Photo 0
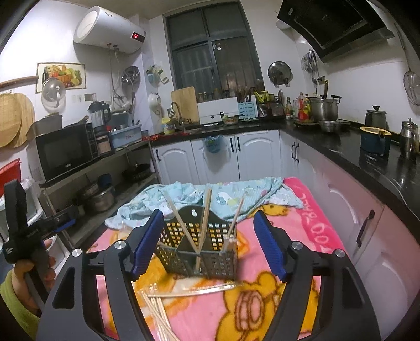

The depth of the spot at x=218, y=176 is 5.2 feet.
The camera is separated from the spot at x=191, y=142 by 5.0 feet.
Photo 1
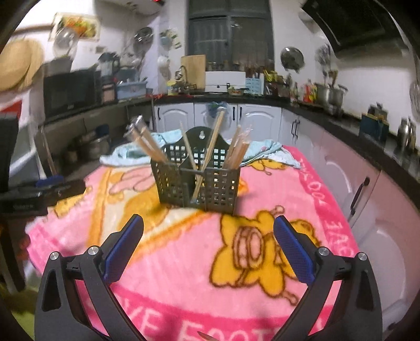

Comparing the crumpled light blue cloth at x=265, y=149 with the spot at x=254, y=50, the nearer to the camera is the crumpled light blue cloth at x=265, y=149.
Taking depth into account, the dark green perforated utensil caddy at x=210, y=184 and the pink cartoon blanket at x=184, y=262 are 0.5 feet apart.
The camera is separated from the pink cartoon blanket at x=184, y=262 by 0.8 feet.
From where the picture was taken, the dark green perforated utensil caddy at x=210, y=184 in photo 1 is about 1.0 feet away.
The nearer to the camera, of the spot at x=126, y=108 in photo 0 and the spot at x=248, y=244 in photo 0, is the spot at x=248, y=244 in photo 0.
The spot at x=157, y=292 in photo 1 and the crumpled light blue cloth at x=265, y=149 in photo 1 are 1.9 feet apart.
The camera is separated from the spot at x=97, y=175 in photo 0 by 4.1 feet.
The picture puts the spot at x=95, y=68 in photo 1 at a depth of 2.3 feet.
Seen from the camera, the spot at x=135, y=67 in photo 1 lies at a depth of 4.3 feet.
